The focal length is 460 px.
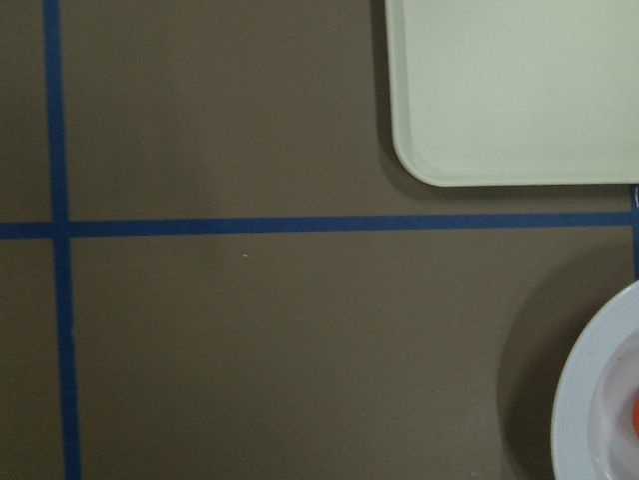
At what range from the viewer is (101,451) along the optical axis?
11.35 inches

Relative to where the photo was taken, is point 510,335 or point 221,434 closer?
point 221,434

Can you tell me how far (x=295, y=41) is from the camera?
31.0 cm

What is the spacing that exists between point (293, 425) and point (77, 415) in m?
0.134

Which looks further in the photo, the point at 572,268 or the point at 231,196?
the point at 572,268

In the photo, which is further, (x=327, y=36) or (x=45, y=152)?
(x=327, y=36)

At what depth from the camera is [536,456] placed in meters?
0.325

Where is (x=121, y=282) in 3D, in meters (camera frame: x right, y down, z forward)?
(-0.125, 0.025, 0.292)

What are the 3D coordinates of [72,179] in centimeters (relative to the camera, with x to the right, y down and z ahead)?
(-15.5, -4.0, 29.0)

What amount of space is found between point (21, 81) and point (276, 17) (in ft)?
0.542

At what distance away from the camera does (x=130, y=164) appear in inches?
11.60

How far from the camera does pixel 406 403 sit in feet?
1.032

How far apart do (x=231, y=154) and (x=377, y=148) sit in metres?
0.098

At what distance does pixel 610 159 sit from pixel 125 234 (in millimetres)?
341

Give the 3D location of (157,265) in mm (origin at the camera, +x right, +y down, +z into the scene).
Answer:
(-104, 14, 296)

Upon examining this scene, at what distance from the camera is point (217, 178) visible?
0.990 feet

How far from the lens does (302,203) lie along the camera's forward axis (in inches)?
12.14

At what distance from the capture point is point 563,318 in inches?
12.99

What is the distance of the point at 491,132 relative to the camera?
12.78 inches

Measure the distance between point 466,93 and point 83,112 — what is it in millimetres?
254

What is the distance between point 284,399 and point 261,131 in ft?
0.579
